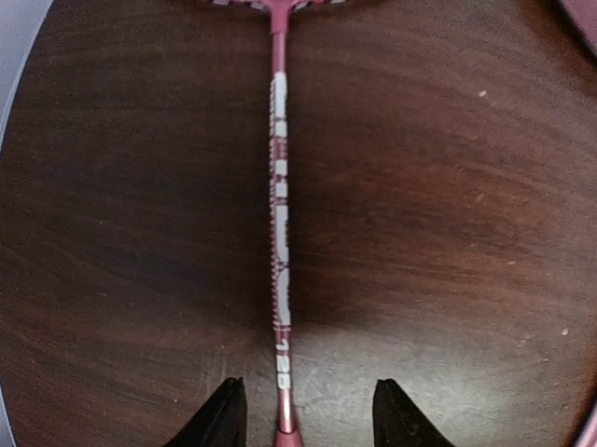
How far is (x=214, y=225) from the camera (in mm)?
134

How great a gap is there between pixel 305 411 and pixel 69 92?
21.2cm

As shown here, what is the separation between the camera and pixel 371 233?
13.7cm

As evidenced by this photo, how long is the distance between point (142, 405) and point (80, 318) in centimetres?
5.7

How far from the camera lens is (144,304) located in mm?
134

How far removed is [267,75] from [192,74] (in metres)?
0.037

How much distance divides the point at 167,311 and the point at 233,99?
10.3cm

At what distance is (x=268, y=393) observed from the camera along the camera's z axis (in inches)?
5.41

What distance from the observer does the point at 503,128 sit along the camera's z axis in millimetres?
139

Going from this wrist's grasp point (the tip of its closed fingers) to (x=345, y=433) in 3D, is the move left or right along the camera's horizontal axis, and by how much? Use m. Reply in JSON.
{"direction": "right", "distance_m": 0.019}

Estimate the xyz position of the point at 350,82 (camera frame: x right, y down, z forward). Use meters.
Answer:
(0.021, -0.071, 0.135)

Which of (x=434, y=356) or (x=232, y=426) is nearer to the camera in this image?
(x=232, y=426)

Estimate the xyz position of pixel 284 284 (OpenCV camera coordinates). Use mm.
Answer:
(-10, 22, 135)

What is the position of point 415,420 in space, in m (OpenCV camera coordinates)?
(0.028, 0.047, 0.067)

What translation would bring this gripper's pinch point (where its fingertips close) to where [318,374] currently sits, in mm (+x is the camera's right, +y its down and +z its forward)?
(5, 14, 45)

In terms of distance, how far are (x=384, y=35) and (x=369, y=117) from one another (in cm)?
4.9

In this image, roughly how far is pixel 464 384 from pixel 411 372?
0.035m

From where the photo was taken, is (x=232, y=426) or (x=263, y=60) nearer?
(x=232, y=426)

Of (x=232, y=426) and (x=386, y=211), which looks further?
(x=386, y=211)

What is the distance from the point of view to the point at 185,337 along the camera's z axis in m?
0.135

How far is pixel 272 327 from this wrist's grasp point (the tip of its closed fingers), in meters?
0.048

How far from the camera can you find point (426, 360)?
0.460 ft

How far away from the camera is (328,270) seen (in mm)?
137

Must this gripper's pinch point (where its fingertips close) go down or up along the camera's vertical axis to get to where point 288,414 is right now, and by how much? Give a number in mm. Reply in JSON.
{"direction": "down", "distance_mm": 35}

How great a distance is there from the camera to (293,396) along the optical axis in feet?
0.453
